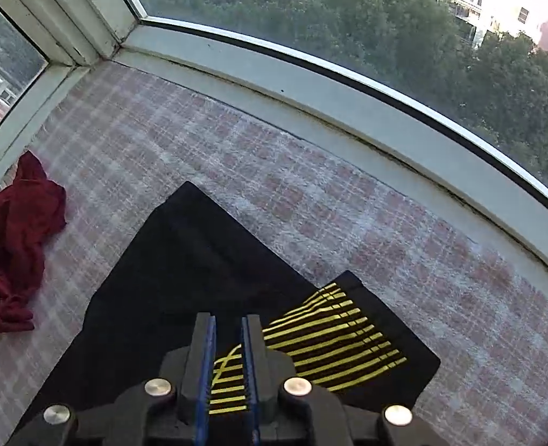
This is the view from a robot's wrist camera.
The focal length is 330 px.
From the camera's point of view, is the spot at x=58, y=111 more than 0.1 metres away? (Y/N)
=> Y
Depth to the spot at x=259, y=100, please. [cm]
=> 31.8 centimetres
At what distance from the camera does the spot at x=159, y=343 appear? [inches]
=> 9.5 inches
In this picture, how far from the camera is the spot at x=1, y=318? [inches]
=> 9.3 inches
